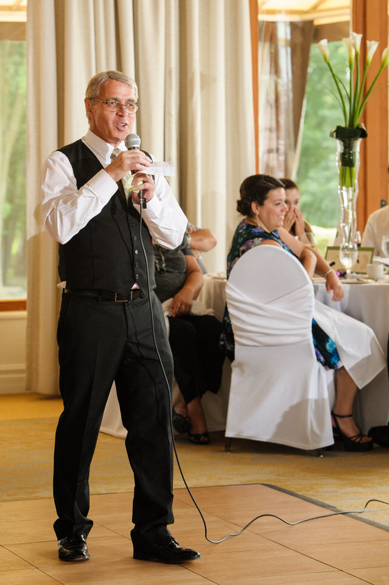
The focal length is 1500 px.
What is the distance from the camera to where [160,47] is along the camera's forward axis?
9.82 m

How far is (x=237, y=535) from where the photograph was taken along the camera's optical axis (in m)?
4.83

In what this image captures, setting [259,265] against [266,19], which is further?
[266,19]

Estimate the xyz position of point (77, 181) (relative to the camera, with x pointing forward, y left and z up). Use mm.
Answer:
(4201, 329, 311)

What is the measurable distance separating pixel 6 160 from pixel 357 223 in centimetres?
315

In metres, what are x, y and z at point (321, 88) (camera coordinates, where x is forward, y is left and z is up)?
(11.57, -0.98, 1.57)

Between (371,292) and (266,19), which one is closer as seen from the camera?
(371,292)

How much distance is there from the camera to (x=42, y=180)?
416cm

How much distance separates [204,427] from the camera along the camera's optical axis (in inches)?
291

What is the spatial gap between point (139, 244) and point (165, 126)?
19.1ft

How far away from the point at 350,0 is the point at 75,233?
810 centimetres

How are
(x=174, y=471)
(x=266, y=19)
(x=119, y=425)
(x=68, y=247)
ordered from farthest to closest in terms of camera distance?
(x=266, y=19)
(x=119, y=425)
(x=174, y=471)
(x=68, y=247)

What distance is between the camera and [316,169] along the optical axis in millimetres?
11729

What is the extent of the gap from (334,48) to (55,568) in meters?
7.97

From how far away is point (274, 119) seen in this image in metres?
11.3

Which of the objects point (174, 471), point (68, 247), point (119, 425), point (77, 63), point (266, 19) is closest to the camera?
point (68, 247)

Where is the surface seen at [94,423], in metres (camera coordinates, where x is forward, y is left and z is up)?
(4.29, 0.29, -0.38)

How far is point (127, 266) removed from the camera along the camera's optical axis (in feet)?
13.8

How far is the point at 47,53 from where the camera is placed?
9.35 m

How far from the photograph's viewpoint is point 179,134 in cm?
1022

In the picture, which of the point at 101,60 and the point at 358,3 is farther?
the point at 358,3

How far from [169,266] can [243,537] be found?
309cm

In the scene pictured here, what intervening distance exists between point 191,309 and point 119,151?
3.46 meters
